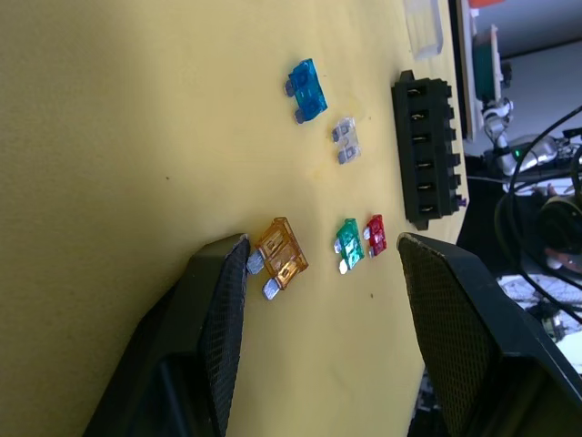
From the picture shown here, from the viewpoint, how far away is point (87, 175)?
64 mm

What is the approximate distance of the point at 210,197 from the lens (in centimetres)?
8.7

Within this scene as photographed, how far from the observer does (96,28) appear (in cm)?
6.6

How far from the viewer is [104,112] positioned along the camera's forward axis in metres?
0.067

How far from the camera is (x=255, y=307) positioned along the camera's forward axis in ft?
0.318

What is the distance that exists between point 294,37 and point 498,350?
0.373ft

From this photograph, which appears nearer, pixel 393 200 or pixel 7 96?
pixel 7 96

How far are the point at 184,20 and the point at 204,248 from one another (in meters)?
0.054

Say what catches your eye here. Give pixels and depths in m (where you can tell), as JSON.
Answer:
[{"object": "clear cover", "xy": [424, 27]}, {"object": "yellow fuse", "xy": [280, 257], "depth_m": 0.105}]

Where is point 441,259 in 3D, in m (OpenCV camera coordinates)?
(0.031, 0.008, 0.073)

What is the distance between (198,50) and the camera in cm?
8.6

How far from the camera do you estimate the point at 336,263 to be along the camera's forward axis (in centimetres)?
14.1

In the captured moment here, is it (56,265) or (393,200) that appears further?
(393,200)

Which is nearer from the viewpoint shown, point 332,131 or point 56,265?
point 56,265

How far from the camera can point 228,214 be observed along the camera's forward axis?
0.300 ft

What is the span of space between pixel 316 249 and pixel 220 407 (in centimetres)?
7.1

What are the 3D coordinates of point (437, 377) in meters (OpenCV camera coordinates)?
(0.031, 0.033, 0.074)

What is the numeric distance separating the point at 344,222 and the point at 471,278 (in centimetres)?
8.5
